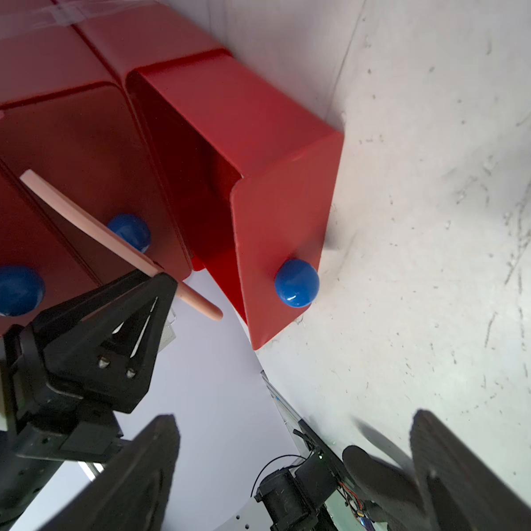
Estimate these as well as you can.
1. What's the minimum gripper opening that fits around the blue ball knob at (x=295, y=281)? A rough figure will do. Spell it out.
twenty-eight millimetres
